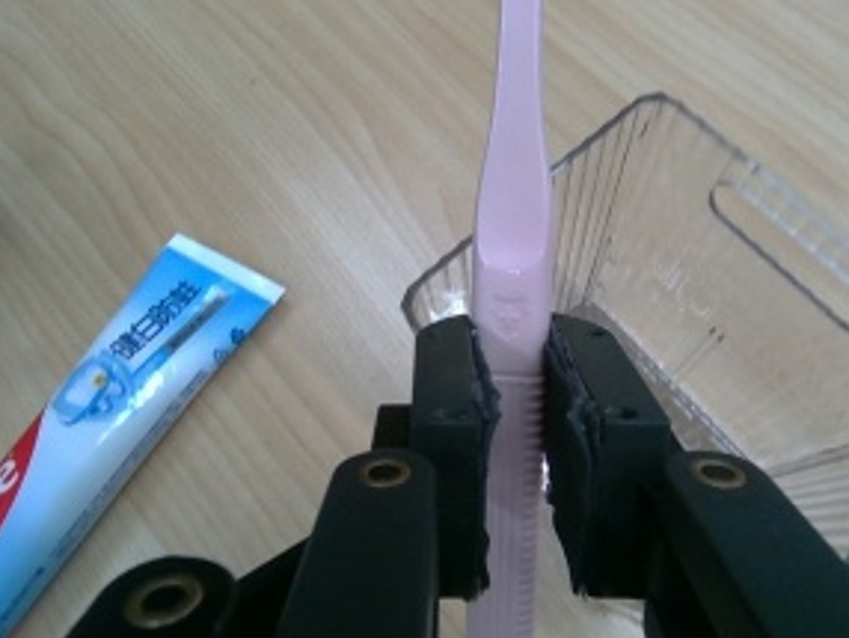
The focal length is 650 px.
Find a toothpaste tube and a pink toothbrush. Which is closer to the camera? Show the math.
Toothpaste tube: at (203, 298), depth ≈ 26.9 cm
Pink toothbrush: at (512, 244), depth ≈ 8.7 cm
Depths: 8.7 < 26.9
Answer: pink toothbrush
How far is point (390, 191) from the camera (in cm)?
29.8
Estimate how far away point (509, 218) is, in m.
0.087
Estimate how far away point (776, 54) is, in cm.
31.6
